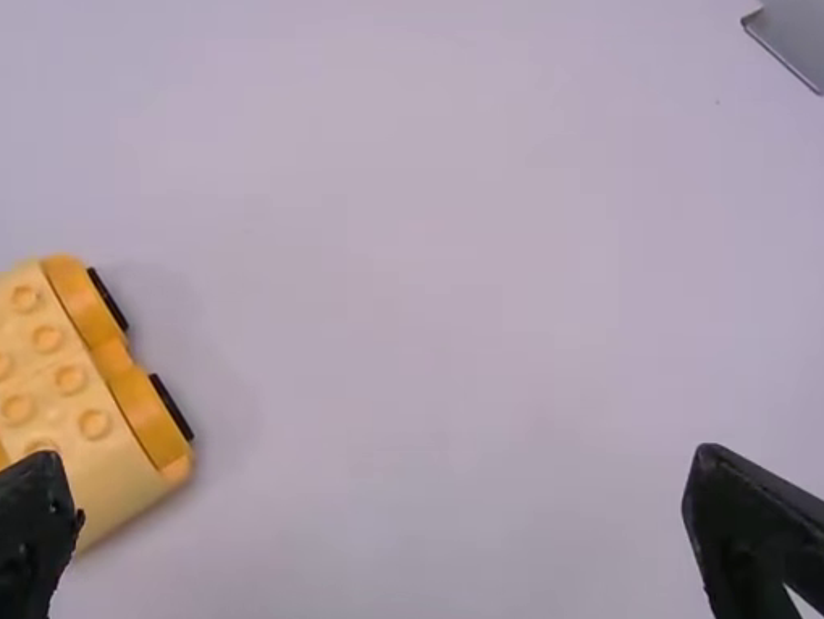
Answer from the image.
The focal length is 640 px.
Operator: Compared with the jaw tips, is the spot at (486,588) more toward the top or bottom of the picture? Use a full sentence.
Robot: The spot at (486,588) is closer to the bottom edge than the jaw tips.
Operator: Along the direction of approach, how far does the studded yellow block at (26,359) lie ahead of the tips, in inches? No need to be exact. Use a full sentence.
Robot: For the fingertips to be even with the studded yellow block at (26,359), the arm must advance 3 inches.
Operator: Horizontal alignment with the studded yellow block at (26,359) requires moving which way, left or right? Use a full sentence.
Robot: Aligning the TCP with the studded yellow block at (26,359) requires a shift to the left.
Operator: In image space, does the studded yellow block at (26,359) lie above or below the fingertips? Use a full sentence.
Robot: The studded yellow block at (26,359) appears above the fingertips in the photo.
